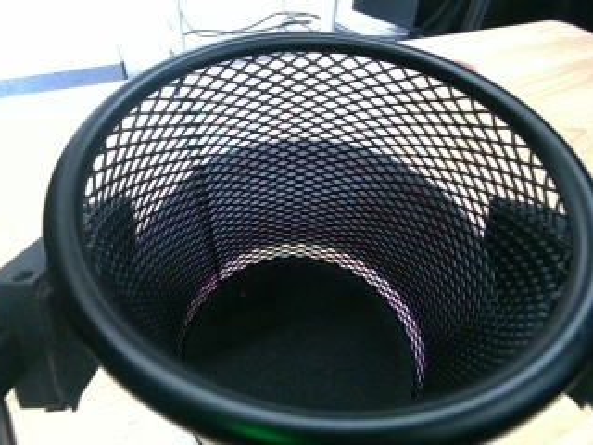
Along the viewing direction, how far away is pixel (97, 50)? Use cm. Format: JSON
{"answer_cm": 149}
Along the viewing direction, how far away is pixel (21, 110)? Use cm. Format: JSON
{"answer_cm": 33}
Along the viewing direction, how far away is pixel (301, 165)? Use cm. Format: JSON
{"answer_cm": 14}
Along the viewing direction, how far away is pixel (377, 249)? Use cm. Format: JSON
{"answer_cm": 15}
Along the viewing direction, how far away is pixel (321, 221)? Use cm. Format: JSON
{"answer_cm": 15}
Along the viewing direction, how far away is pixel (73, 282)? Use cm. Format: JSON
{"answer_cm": 6}
